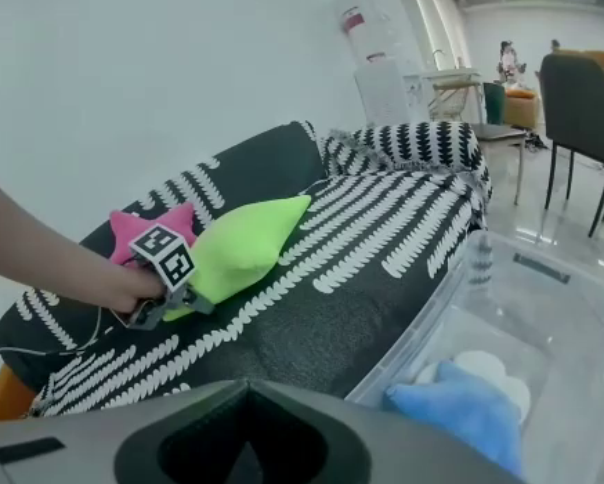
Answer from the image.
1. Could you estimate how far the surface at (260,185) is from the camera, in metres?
Somewhere near 0.789 m.
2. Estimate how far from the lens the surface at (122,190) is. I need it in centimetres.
56.0 cm or so.
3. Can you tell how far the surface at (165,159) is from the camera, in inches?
25.3 in, roughly.
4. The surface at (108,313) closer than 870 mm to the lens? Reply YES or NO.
YES
